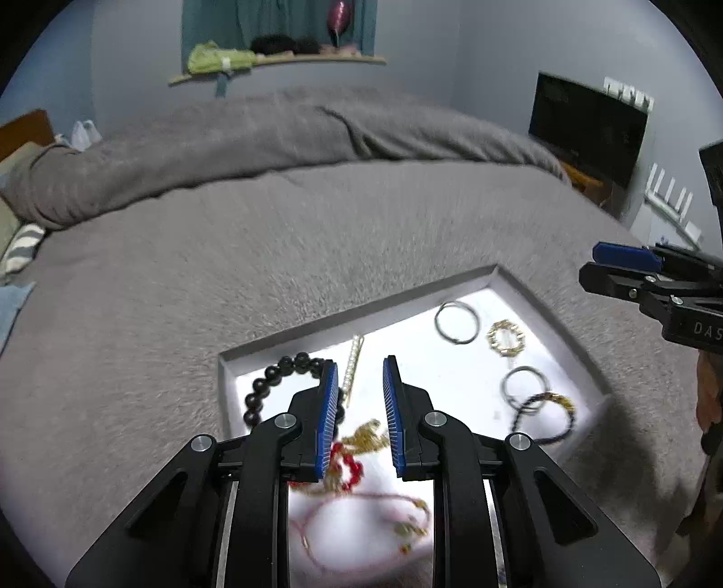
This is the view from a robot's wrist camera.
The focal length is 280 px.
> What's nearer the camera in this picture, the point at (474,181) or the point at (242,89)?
the point at (474,181)
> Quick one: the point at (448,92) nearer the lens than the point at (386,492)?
no
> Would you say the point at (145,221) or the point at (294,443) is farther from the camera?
the point at (145,221)
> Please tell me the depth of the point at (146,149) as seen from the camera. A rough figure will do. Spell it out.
forty-nine centimetres
